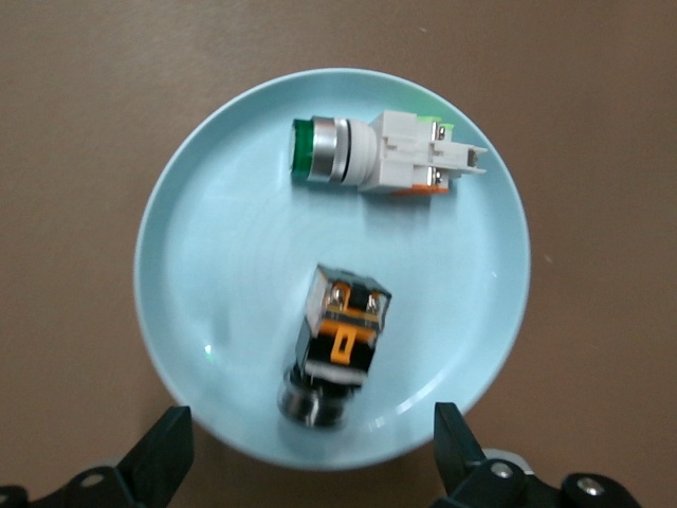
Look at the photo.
Operator: Determine whether the orange switch at (341,339) or the spot at (440,200) is closer to the camera.
Robot: The orange switch at (341,339).
Operator: How far off is the pale blue plate at (222,266) from whoever took this picture? No need to be exact.
Robot: 189 millimetres.
Operator: camera distance: the spot at (571,255) less than the spot at (444,179)? True or false?
Robot: False.
Operator: is the camera less than 90 millimetres away from the spot at (313,418)
True or false?
Robot: False.
Operator: What depth would a depth sensor at the camera report for the spot at (560,183)? No need to be exact.
Robot: 227 millimetres.
